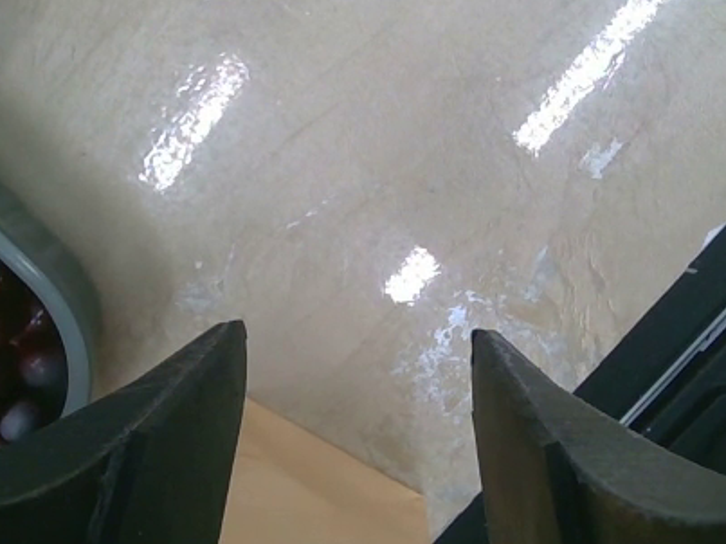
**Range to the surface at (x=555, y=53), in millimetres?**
about 302mm

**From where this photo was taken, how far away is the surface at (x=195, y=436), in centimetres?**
about 11.1cm

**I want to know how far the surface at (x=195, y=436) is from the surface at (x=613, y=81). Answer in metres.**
about 0.263m

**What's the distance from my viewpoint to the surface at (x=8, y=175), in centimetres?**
about 32.2cm

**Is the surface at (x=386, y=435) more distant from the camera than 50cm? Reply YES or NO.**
NO

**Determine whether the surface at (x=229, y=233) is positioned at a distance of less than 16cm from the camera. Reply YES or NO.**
NO

